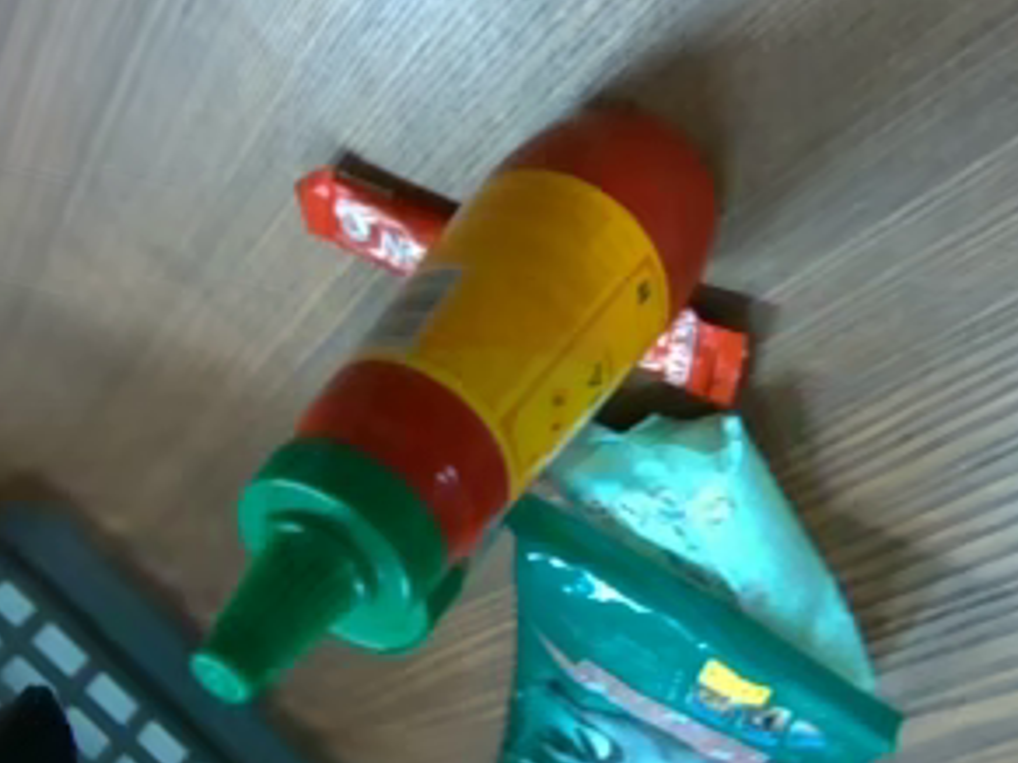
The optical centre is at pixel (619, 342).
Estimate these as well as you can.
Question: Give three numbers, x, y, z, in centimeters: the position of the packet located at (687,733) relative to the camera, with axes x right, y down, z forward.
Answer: 2.3, 13.3, 38.7

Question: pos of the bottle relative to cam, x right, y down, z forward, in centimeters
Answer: -1.4, -1.4, 25.1

